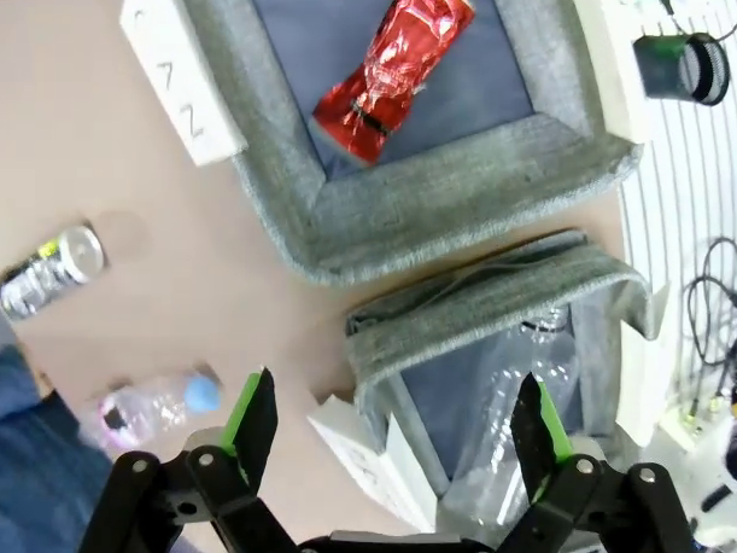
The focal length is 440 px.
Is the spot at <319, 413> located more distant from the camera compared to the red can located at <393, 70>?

yes

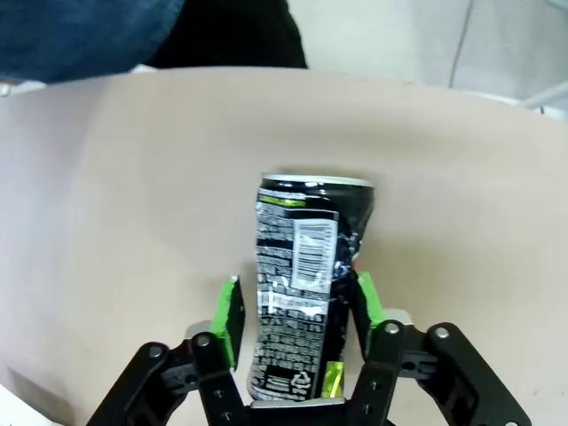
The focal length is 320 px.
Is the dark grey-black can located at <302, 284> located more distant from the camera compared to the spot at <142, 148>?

no

